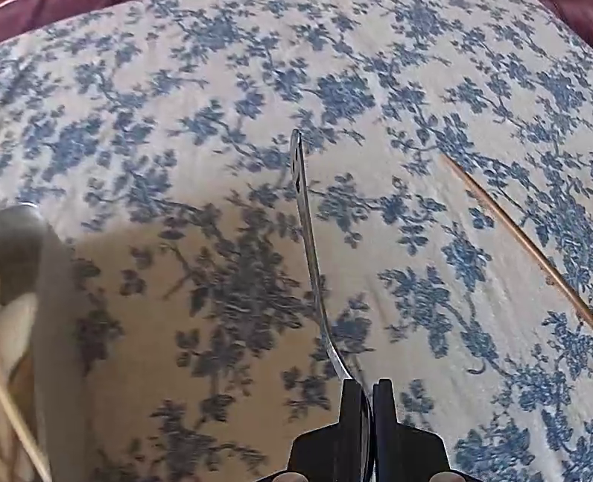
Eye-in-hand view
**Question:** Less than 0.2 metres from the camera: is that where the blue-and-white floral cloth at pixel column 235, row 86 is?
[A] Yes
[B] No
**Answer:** B

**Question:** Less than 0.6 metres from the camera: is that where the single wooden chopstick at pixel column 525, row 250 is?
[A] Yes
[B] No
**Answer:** A

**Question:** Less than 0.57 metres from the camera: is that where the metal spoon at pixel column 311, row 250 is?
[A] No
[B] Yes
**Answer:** B

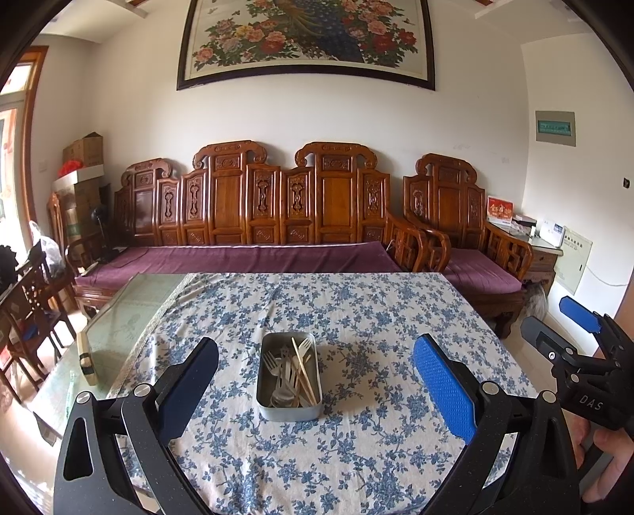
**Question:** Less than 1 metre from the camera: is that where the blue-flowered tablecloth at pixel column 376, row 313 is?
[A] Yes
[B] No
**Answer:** A

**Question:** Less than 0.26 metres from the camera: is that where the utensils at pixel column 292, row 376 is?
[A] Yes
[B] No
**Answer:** B

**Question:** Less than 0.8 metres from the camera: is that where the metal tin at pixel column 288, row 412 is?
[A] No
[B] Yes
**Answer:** B

